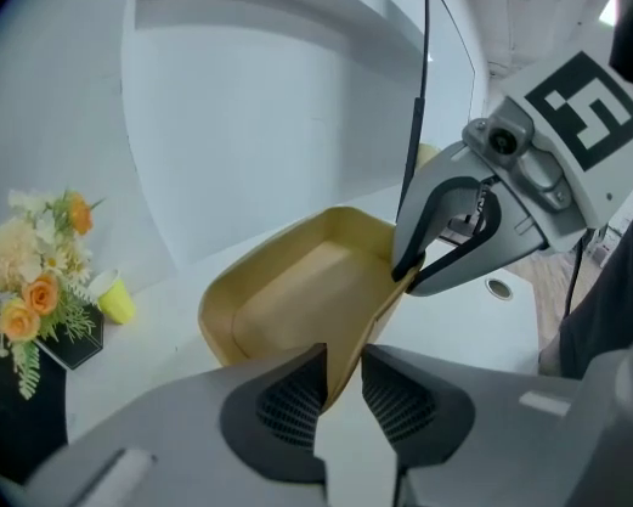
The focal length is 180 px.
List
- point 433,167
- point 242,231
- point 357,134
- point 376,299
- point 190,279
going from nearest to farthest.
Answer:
point 433,167 < point 376,299 < point 190,279 < point 242,231 < point 357,134

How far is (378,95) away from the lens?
708 mm

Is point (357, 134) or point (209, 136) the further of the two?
point (357, 134)

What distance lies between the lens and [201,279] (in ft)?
1.104

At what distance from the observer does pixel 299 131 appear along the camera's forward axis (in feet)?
1.928

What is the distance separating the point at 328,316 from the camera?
0.481 feet

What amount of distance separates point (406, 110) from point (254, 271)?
1289 mm

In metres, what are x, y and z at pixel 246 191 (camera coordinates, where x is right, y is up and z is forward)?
(-0.230, 0.199, 0.570)

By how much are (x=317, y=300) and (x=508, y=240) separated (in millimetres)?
149

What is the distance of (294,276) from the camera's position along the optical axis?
168mm

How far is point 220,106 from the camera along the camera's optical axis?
398 millimetres

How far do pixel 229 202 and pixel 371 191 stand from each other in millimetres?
769

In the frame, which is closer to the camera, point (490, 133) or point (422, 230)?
point (490, 133)

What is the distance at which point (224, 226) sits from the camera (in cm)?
57.0

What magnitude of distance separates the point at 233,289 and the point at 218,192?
47.7 centimetres

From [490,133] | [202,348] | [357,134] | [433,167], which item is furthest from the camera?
[357,134]

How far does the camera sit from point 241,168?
0.524 m

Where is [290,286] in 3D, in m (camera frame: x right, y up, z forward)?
(-0.023, -0.029, 0.162)

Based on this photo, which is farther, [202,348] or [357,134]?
[357,134]

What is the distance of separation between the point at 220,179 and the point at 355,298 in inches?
21.03

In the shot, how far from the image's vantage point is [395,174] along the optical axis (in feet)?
3.549

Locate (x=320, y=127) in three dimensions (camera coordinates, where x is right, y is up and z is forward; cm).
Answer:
(0.2, 48.6, 62.8)

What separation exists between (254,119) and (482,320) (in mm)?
731
